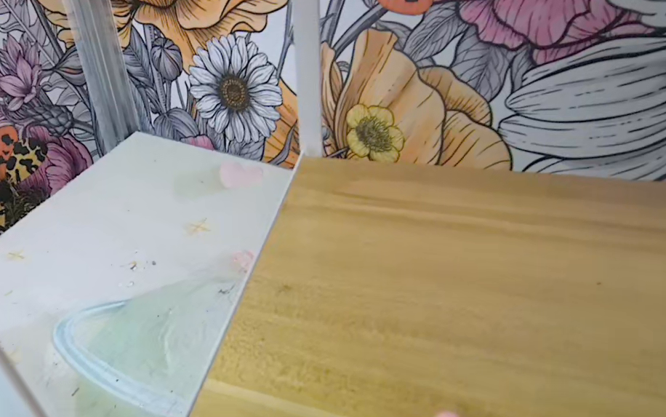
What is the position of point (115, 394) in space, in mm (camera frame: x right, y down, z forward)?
(-162, 131, 329)

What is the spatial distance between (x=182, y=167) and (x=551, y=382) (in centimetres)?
47.8

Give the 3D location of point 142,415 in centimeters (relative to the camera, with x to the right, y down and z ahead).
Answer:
(-13.5, 14.0, 31.8)

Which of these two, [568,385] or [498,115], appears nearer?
[568,385]

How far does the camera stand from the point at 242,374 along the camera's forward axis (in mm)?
163

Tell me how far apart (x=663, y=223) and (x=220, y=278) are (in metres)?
0.300

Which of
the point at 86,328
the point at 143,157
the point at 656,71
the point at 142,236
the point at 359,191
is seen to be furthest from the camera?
the point at 143,157

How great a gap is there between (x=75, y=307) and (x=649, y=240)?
386mm

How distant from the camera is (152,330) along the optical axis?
0.377 metres

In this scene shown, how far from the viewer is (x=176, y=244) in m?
0.462

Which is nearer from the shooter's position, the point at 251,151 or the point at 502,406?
the point at 502,406

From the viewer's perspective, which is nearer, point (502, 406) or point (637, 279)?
point (502, 406)

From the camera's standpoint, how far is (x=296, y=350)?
17.2 centimetres

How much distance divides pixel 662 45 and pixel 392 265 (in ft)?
0.987

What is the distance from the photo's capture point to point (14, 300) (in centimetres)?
39.5

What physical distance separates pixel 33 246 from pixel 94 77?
257mm

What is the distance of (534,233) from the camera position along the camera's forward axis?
224 mm

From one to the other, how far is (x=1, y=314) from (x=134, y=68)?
1.198ft

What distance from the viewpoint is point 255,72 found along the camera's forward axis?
558 millimetres

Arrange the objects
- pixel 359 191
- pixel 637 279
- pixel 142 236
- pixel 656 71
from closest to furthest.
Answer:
1. pixel 637 279
2. pixel 359 191
3. pixel 656 71
4. pixel 142 236

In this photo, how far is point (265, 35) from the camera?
0.532 metres

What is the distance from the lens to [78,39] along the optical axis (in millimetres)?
585

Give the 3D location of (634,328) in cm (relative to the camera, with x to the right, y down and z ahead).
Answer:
(9.0, 3.8, 18.9)
